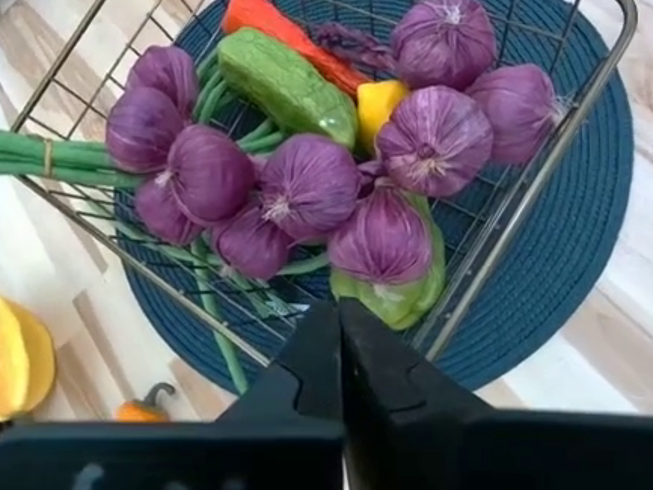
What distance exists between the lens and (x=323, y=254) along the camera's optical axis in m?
0.304

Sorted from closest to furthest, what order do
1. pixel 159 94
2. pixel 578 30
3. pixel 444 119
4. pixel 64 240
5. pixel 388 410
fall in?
pixel 388 410 → pixel 444 119 → pixel 159 94 → pixel 578 30 → pixel 64 240

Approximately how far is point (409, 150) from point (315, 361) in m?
0.163

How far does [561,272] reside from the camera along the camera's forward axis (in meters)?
0.312

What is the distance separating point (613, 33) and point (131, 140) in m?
0.320

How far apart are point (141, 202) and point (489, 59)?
205 millimetres

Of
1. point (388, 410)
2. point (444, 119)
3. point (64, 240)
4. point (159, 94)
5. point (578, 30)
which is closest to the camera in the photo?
point (388, 410)

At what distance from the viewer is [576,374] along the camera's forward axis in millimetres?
298

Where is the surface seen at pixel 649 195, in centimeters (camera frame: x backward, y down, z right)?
(-31.3, -3.0, 19.3)

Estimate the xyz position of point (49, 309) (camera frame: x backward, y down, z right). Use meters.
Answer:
(-0.400, 0.056, -0.239)

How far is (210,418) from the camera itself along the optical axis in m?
0.344

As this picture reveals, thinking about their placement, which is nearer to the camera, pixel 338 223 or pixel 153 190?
pixel 338 223

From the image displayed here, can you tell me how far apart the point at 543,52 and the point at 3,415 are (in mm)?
469

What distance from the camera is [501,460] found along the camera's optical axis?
3.9 centimetres

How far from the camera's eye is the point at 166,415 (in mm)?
345

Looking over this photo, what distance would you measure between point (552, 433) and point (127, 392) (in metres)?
0.382

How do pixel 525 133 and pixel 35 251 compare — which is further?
pixel 35 251

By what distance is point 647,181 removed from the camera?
1.033 feet

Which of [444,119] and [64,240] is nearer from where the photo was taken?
[444,119]

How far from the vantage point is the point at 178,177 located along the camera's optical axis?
9.46 inches

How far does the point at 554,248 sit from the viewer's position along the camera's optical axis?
1.038 ft

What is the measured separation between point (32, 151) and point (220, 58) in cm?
13.2

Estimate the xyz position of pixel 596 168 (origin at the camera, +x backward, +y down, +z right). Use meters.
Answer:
(-0.323, -0.049, 0.169)
